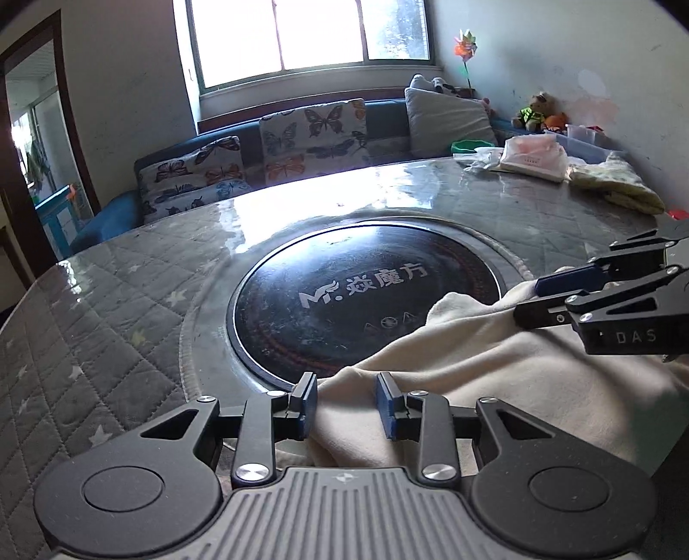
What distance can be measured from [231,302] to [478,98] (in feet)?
8.493

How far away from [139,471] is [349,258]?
273 millimetres

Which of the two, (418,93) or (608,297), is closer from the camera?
(608,297)

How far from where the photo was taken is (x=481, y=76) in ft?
6.003

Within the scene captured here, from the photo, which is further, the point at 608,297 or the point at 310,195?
the point at 310,195

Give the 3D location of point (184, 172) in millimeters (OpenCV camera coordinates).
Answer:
(-857, -694, 1440)

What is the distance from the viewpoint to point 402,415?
0.104 meters

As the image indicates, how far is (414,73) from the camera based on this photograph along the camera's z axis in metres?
2.190

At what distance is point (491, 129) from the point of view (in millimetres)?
1686

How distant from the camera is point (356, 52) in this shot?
2095mm

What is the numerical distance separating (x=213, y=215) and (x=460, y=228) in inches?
14.16

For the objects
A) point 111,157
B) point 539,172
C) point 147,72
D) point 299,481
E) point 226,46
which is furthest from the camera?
point 226,46

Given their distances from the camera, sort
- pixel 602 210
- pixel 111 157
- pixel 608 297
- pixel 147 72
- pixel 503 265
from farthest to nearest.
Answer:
pixel 111 157 > pixel 147 72 > pixel 602 210 > pixel 503 265 > pixel 608 297

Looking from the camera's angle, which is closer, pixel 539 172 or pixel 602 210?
pixel 602 210

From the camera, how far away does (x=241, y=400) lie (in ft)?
0.612

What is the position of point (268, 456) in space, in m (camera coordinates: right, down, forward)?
(-0.018, 0.036, 0.068)

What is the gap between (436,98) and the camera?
165.2 centimetres

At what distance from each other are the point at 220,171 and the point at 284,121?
43.8cm

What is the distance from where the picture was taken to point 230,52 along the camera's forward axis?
1.836 meters

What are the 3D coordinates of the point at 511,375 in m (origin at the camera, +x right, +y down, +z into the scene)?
(0.083, 0.036, 0.143)

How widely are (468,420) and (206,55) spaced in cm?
286.3

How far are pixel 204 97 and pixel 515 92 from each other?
223.3 centimetres

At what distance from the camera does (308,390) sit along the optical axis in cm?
12.0
